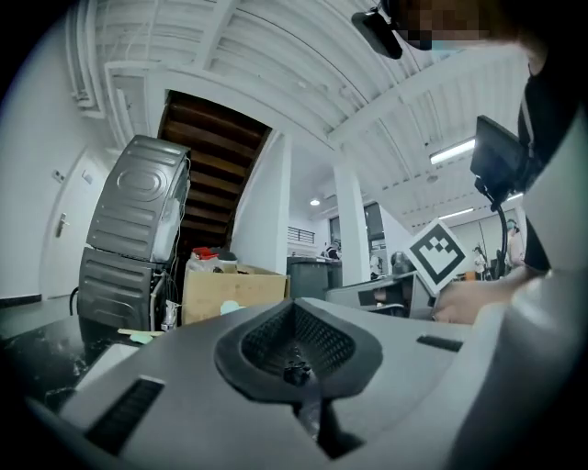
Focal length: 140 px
quick q: the point at (194, 223) farther from cam than the point at (207, 132)?
a) No
b) Yes

b) Yes

quick q: the point at (328, 153) farther from cam than the point at (378, 233)?
a) Yes
b) No

b) No

quick q: the point at (386, 237) farther from cam than the point at (344, 175)?
a) Yes
b) No

a) Yes

Has the point at (363, 268) got more than 7 ft of space between it and the camera?
a) No
b) Yes

a) No

